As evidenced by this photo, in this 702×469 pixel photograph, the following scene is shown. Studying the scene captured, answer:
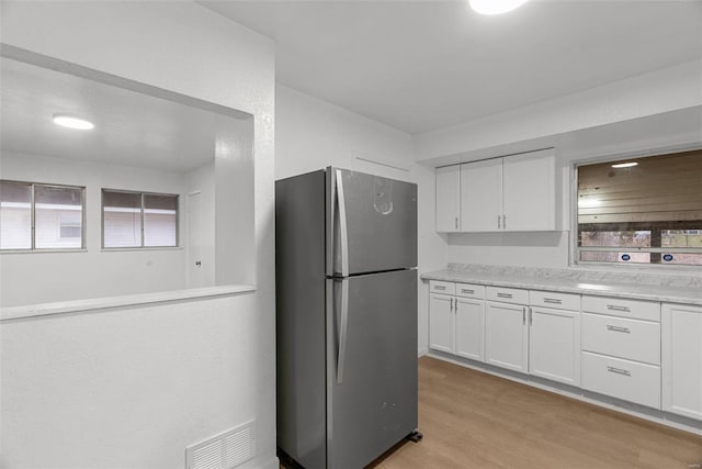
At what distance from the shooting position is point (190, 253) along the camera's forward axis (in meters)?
5.83

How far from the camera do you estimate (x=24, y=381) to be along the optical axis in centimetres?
121

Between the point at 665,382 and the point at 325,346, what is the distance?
252 cm

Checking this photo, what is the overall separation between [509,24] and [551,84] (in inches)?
36.6

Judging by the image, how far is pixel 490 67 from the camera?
7.37 ft

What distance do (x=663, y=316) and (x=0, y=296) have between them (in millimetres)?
7147

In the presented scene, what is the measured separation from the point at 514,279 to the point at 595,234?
88cm

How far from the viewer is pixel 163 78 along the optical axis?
59.7 inches

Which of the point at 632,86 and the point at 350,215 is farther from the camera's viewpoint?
the point at 632,86

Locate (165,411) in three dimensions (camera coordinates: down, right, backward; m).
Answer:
(0.84, -0.88, -1.53)

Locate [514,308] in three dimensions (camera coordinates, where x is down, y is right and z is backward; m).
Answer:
(0.70, 1.55, -3.05)

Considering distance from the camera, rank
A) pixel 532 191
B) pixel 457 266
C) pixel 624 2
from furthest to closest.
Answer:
pixel 457 266 > pixel 532 191 > pixel 624 2

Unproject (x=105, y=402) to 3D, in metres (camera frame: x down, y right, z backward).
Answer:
(0.72, -1.05, -1.37)

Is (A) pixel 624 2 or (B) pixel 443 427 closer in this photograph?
(A) pixel 624 2

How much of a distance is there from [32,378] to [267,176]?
52.5 inches

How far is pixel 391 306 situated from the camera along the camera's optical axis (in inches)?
79.9

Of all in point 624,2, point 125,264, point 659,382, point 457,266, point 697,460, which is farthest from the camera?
point 125,264

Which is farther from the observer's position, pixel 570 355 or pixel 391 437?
pixel 570 355

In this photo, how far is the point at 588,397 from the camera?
270 cm

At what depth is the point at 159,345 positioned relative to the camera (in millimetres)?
1504

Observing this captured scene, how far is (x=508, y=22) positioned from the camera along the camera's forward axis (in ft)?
5.83

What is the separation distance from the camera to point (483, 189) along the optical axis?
3.57m

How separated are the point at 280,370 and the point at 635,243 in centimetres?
333
